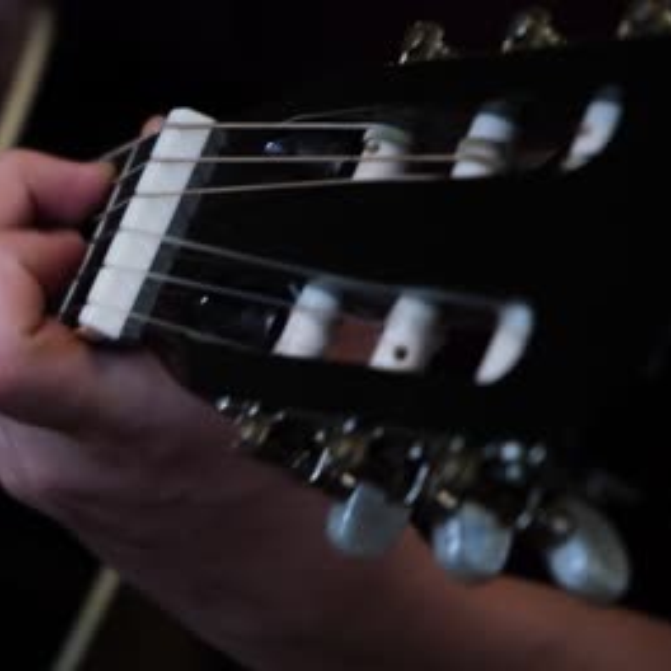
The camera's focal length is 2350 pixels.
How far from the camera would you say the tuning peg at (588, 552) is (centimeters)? 46.2 cm
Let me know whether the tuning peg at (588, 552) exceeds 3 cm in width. no
